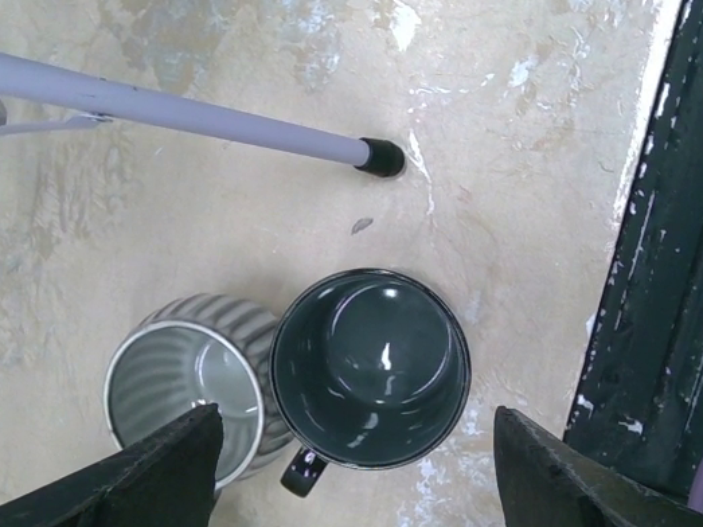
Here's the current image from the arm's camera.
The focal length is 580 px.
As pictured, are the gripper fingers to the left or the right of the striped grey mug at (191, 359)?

Right.

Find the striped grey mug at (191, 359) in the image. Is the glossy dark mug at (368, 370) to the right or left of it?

Right.

